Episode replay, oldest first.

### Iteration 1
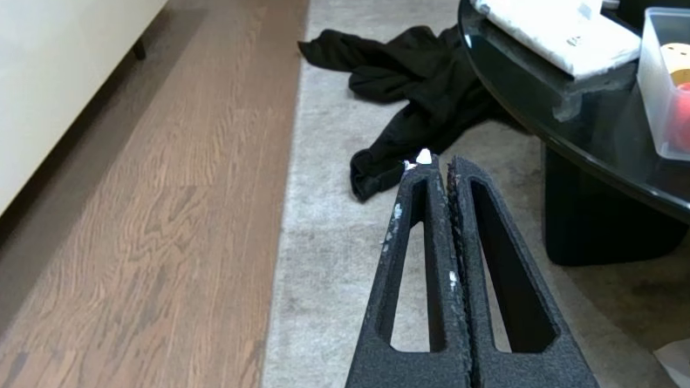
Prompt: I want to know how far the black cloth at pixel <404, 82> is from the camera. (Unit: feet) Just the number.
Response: 4.6

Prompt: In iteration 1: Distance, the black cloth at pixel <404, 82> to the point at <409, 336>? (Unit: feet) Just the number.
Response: 2.4

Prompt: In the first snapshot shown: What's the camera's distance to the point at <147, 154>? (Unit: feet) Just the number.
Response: 4.2


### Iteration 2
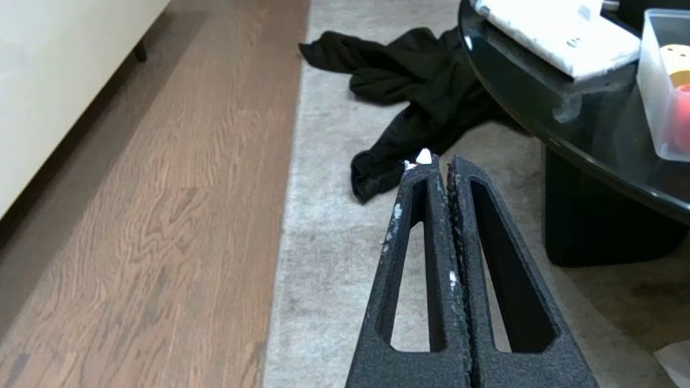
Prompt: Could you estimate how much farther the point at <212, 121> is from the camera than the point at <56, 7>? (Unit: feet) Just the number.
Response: 0.8

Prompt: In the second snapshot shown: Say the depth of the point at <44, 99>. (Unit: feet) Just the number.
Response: 3.7

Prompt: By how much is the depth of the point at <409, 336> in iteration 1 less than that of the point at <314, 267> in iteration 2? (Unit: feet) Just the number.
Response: 0.5

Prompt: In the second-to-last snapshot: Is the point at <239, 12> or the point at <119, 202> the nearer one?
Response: point at <119, 202>

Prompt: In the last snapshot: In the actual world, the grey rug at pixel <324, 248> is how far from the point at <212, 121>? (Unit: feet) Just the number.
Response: 1.7

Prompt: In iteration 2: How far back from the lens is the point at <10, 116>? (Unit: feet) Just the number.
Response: 3.4

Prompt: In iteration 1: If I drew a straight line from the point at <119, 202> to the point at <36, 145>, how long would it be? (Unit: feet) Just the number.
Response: 0.6

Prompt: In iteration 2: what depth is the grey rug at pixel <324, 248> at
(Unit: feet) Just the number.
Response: 3.4

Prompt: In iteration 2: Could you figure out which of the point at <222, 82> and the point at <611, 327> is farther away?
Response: point at <222, 82>

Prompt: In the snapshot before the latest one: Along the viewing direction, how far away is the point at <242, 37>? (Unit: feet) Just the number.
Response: 5.7

